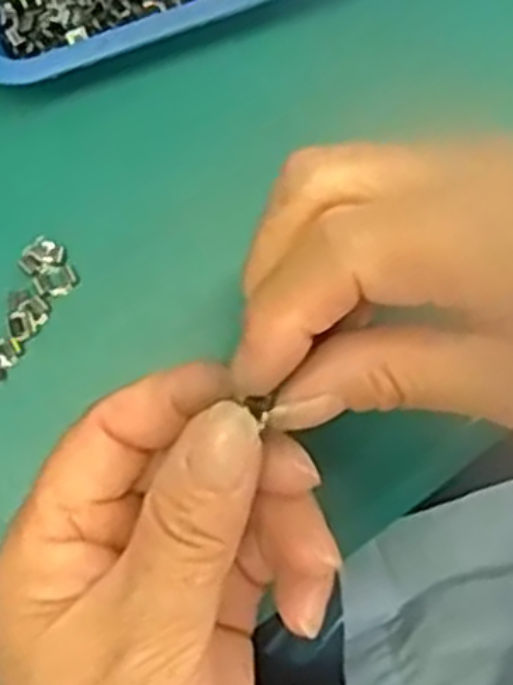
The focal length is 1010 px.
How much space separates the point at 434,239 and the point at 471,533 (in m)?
0.307

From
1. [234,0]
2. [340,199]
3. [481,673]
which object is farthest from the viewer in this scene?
[481,673]

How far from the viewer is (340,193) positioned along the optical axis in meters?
0.212

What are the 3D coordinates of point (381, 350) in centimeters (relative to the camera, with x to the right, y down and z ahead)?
(2.7, 0.2, 22.5)

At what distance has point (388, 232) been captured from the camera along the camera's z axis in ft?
0.661

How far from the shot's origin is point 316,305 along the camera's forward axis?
0.681 ft

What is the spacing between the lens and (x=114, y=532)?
9.52 inches

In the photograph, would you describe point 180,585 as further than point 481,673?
No

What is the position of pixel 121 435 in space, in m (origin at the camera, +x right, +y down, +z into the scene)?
(-0.031, 0.021, 0.239)

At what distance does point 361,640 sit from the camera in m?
0.467

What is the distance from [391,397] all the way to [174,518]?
0.054 metres

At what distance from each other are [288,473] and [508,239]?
0.079 metres

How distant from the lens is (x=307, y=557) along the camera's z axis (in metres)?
0.243

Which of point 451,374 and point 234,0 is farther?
point 234,0

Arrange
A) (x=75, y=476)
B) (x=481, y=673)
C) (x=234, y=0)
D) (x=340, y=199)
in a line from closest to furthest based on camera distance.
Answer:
(x=340, y=199) < (x=75, y=476) < (x=234, y=0) < (x=481, y=673)

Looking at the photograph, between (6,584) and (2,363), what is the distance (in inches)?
3.56

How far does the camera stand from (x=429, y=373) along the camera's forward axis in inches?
8.89

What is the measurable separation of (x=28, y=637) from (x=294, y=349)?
86 millimetres

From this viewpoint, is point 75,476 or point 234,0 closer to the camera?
point 75,476

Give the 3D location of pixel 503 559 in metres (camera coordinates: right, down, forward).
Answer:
(0.110, 0.095, 0.471)

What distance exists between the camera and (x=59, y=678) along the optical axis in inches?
8.77

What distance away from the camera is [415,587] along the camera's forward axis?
1.599ft
